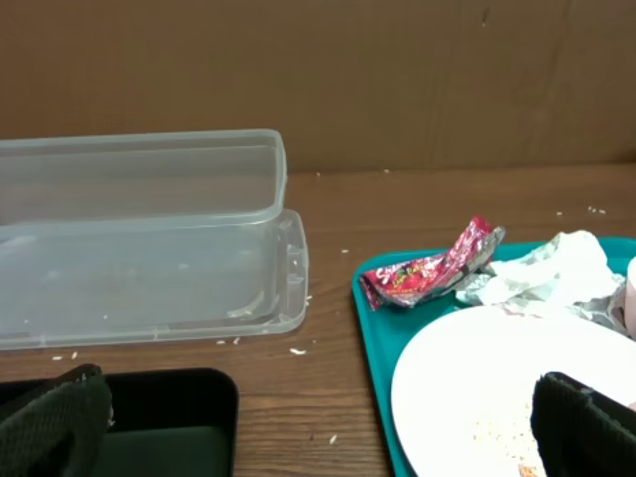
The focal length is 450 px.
**Question:** Would reaching the red snack wrapper require the gripper fingertips to move farther than 20 cm in a straight line?
**Answer:** Yep

**Question:** is the teal tray at <390, 324> right of your jaws?
**Answer:** Yep

**Question:** Picture the gripper moving 52 cm forward the way it points: would its fingertips end up past the teal tray at <390, 324>?
**Answer:** Yep

